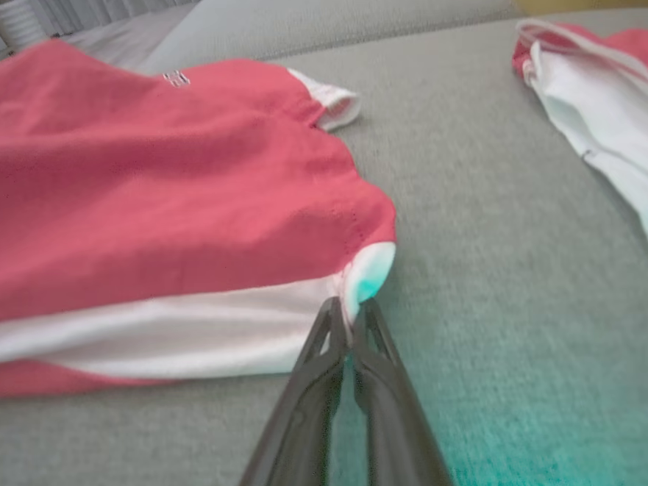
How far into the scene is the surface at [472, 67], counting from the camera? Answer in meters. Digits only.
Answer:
0.216
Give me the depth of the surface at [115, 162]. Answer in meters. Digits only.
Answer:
0.139
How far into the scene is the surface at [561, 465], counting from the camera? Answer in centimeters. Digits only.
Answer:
7.1
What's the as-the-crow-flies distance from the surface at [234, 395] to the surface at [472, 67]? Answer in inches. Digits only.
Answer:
8.6
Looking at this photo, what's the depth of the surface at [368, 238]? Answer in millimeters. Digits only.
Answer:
108
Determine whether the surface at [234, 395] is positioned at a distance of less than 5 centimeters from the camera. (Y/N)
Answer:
N.
